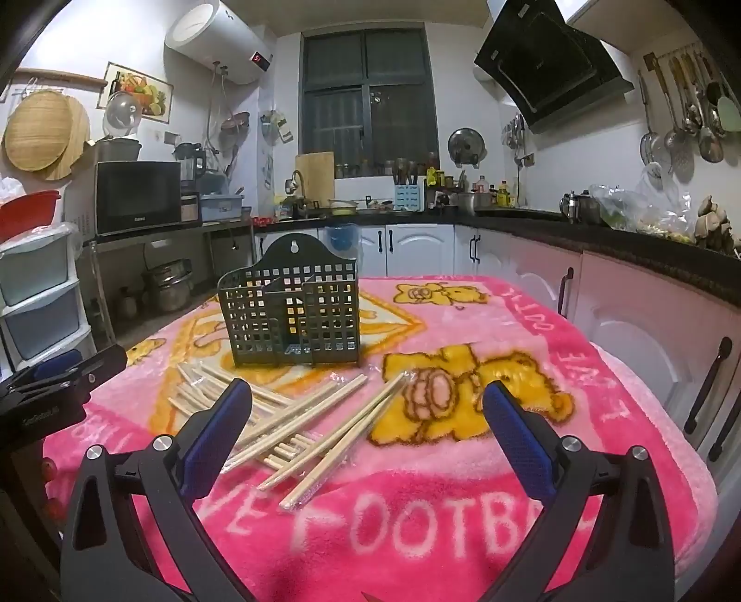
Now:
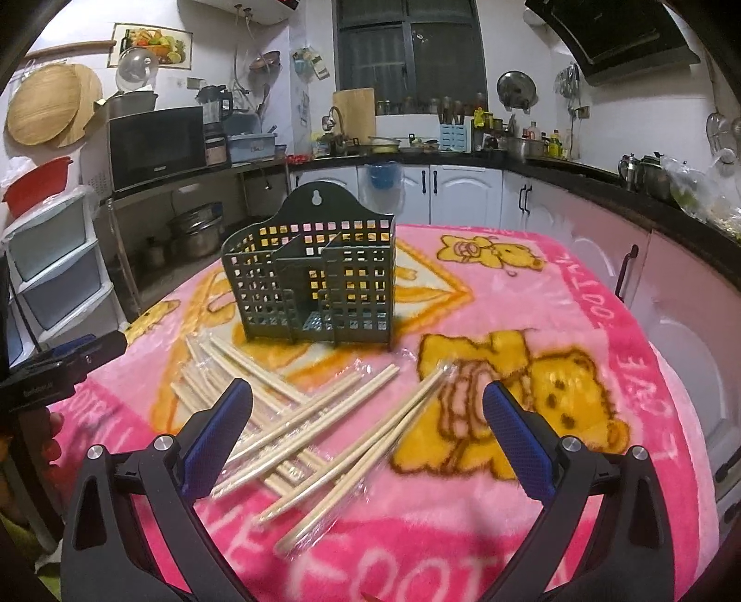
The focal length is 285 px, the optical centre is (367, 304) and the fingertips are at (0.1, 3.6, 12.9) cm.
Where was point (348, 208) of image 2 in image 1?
[320, 254]
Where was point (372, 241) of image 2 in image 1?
[339, 281]
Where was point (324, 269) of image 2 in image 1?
[303, 301]
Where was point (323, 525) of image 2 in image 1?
[318, 485]
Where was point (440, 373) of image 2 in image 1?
[401, 376]
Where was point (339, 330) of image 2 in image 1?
[316, 352]
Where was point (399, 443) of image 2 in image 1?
[374, 424]
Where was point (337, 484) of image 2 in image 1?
[325, 456]
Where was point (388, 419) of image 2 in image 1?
[362, 408]
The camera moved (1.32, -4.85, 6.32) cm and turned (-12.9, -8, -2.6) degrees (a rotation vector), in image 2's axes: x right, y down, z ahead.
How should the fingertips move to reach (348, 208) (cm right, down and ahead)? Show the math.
In image 1: (320, 254)
Lens distortion: too large to triangulate
Depth ~ 29.8 cm
Right of the camera ~ -2.1 cm
Down from the camera ~ -10.5 cm
From the fingertips = (right, down, depth) - fingertips = (-2.1, -10.5, 29.8) - (0.1, 3.6, 12.9) = (-2.2, -14.1, 16.9) cm
Is that point where the fingertips would close? no
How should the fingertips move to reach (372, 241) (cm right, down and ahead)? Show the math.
In image 1: (339, 281)
Lens distortion: small
With the camera's turn undone = (339, 281) rotated by (12.9, 8, 2.6) degrees = (381, 214)
Shift in y = 214 - 241 = -27 px
Pixels from centre = 214 - 304 = -90 px
Depth = (focal length * move down - pixels from centre * move ahead) / shift = (285 * (-4.85) - (-90) * 6.32) / (-27) = (-1382.25 - (-568.8)) / (-27) = -813.45 / (-27) = 30.1 cm
Right of the camera ~ 0.5 cm
Down from the camera ~ -6.8 cm
From the fingertips = (right, down, depth) - fingertips = (0.5, -6.8, 30.1) - (0.1, 3.6, 12.9) = (0.4, -10.4, 17.2) cm
Is that point where the fingertips would close? no
